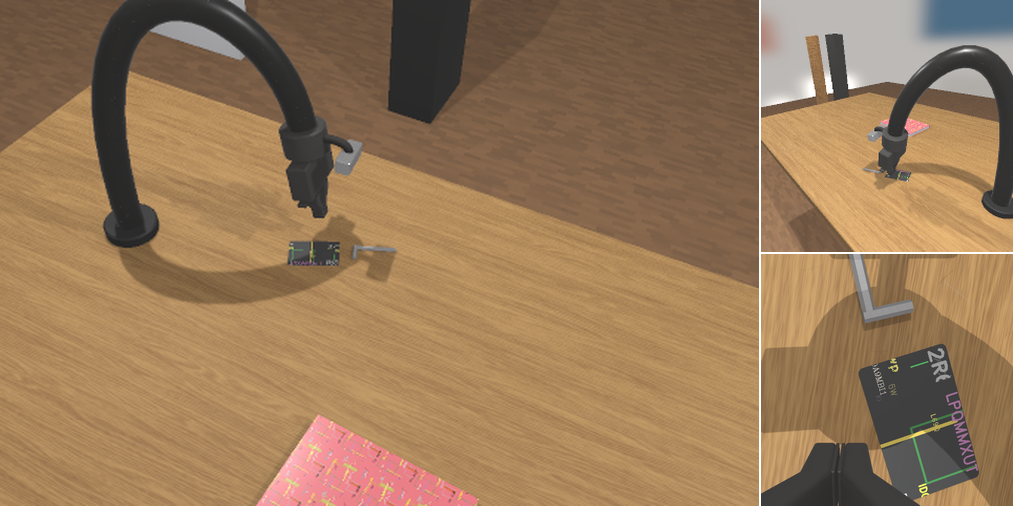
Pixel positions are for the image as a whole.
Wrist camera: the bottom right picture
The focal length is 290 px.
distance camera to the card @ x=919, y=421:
17.3 centimeters
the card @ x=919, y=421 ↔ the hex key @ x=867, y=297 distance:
7.8 centimeters
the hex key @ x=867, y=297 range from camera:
15.5 centimeters
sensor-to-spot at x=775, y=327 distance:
15.3 centimeters
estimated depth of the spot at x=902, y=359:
16.8 centimeters
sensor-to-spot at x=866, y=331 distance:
16.3 centimeters
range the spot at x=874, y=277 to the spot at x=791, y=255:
4.7 centimeters
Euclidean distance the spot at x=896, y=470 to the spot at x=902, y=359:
6.6 centimeters
